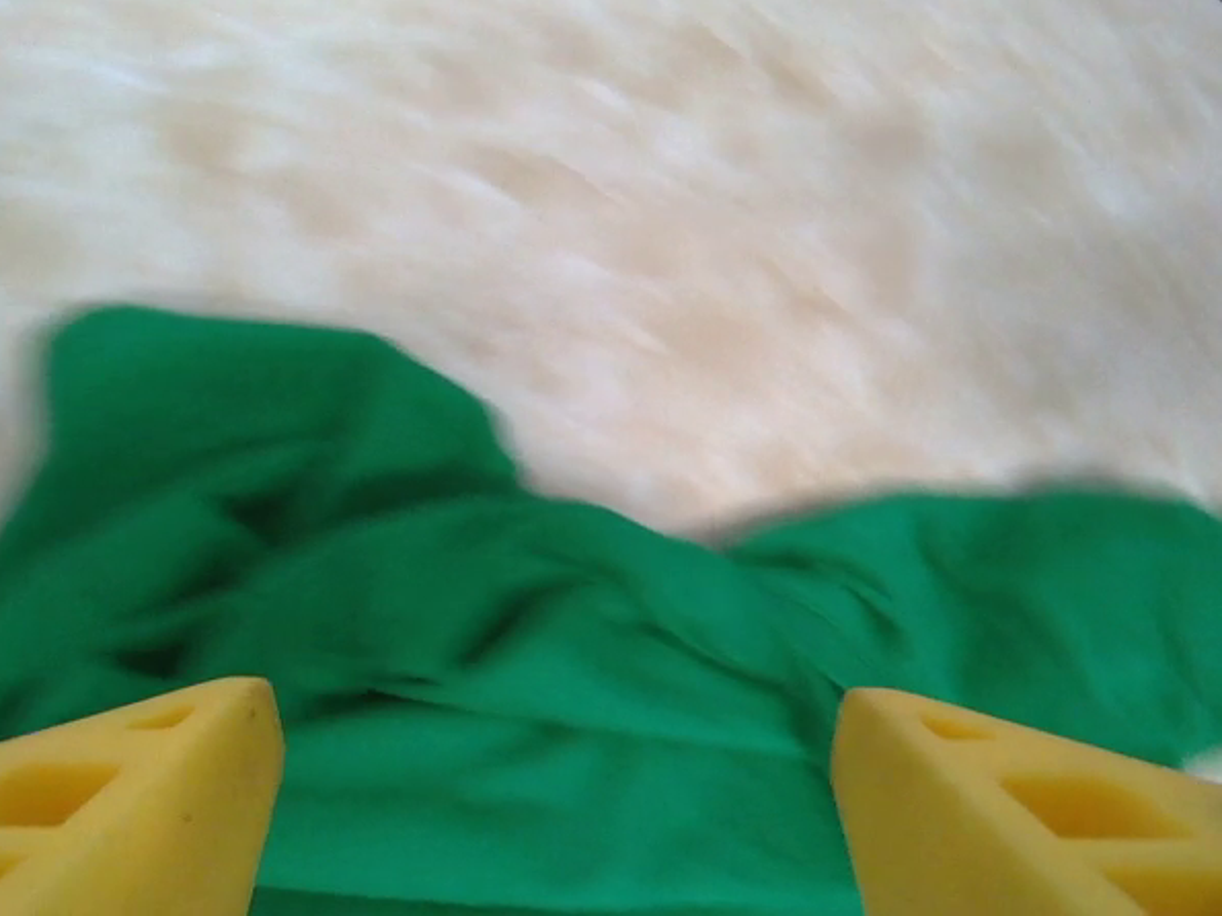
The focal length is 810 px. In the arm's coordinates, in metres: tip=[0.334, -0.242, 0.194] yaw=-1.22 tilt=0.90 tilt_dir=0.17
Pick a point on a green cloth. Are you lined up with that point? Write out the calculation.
Green cloth: pixel (557, 709)
Where the gripper would land if lowered straight down: (441, 762)
Error right in the picture ≈ 0.029 m
Error up in the picture ≈ 0.013 m
Picture right, in the arm's axes = (cos(yaw), sin(yaw)) = (cos(-1.22), sin(-1.22)) = (0.344, -0.939)
Picture up, in the arm's axes = (-sin(yaw), cos(yaw)) = (0.939, 0.344)
Move = error right · picture right + error up · picture up = 0.029 · (0.344, -0.939) + 0.013 · (0.939, 0.344) = (0.022, -0.023) m
New position = tip + move = (0.334, -0.242) + (0.022, -0.023) = (0.356, -0.265) m
Distance to move = √(0.022² + (-0.023)²) = 0.032 m
Lined up (within 0.02 m)? 0.032 ≥ 0.02, so no
